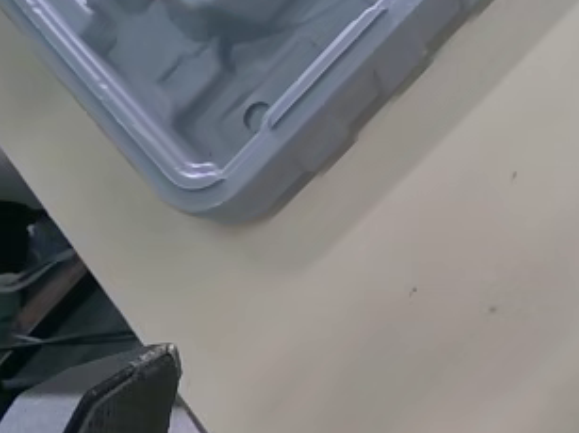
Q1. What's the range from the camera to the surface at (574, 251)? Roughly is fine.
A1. It's roughly 6 inches from the lens.

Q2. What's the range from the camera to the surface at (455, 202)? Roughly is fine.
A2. It's roughly 6 inches from the lens.

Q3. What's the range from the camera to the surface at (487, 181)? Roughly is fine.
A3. It's roughly 6 inches from the lens.

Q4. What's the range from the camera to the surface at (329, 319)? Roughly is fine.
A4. It's roughly 7 inches from the lens.

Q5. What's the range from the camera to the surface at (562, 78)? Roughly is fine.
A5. It's roughly 6 inches from the lens.

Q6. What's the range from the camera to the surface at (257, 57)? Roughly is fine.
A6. It's roughly 7 inches from the lens.

